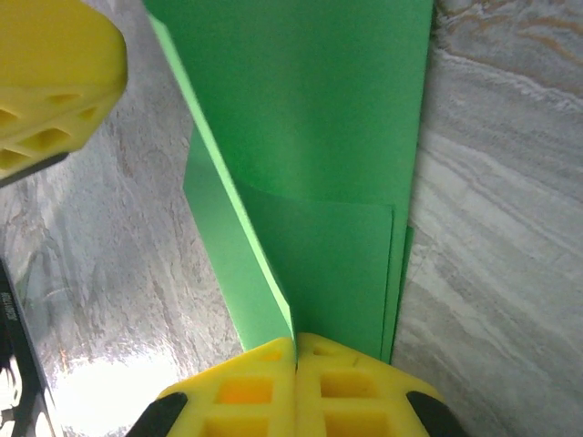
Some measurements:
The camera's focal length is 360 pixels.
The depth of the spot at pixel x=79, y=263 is 22 centimeters.
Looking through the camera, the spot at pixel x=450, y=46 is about 8 centimeters away.
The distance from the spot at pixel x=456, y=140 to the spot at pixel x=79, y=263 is 23 centimeters.
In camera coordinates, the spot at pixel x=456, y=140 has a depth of 8 centimeters.
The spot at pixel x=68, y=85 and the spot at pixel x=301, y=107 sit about 5 centimeters from each other.
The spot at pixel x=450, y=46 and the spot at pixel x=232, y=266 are 9 centimeters apart.
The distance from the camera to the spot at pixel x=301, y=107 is 10 centimeters.
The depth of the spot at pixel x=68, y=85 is 7 centimeters.
